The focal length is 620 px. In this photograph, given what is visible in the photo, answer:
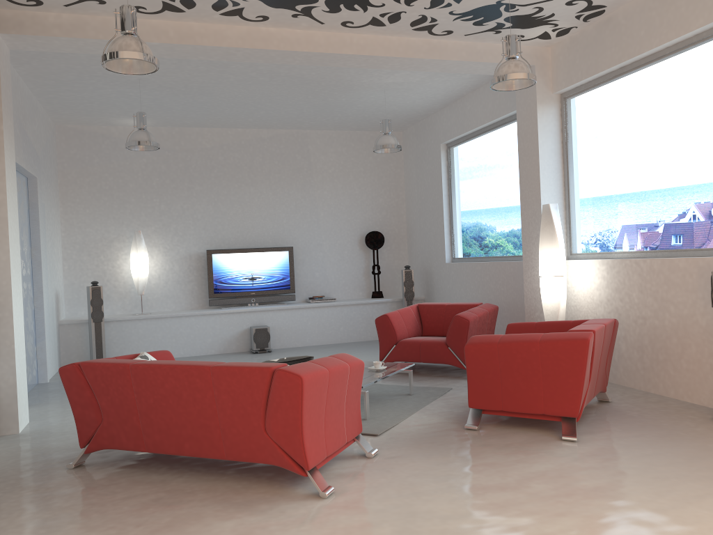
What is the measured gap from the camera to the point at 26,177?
7.36 metres

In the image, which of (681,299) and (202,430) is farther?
(681,299)

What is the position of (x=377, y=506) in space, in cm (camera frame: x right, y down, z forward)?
(11, 126, 326)

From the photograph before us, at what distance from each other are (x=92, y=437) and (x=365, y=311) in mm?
6179

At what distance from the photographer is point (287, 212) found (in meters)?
10.1

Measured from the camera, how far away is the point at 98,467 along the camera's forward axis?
4.14 m

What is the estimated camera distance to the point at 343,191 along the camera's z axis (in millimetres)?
10443

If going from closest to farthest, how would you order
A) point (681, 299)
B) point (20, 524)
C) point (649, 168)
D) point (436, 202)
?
point (20, 524) → point (681, 299) → point (649, 168) → point (436, 202)

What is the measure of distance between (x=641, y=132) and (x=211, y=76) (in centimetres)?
463

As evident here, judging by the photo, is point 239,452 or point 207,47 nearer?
point 239,452

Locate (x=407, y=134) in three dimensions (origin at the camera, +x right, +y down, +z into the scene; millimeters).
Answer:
(873, -2263, 10536)

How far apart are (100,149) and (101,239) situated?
53.7 inches

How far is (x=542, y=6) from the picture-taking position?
18.2ft

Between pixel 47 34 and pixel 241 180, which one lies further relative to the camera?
pixel 241 180

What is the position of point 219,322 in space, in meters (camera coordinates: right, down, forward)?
(-2.05, 0.83, 9.23)

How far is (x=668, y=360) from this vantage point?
17.4 feet

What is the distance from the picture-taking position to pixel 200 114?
8.89 m

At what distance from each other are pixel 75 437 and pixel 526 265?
4824mm

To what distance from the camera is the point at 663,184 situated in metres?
5.43

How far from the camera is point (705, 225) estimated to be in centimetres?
504

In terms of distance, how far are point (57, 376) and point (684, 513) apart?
7.27 meters

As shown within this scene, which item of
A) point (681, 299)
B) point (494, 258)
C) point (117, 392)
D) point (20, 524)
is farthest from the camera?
point (494, 258)

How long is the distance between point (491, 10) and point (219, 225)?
18.6ft
